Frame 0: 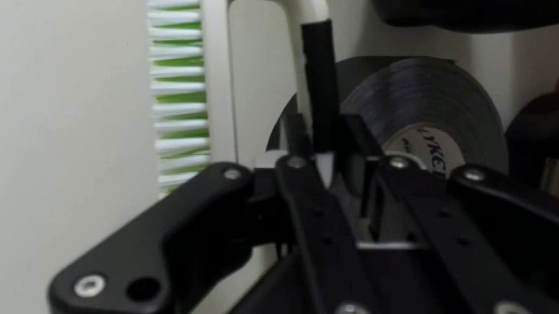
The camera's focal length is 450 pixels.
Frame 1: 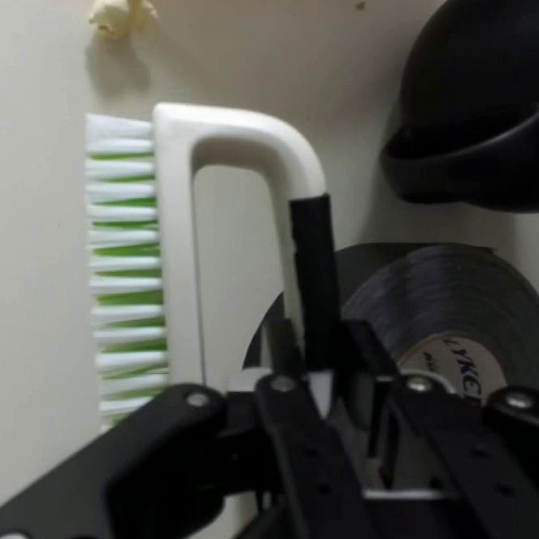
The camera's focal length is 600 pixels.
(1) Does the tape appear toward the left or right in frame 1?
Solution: right
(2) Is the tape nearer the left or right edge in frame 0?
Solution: right
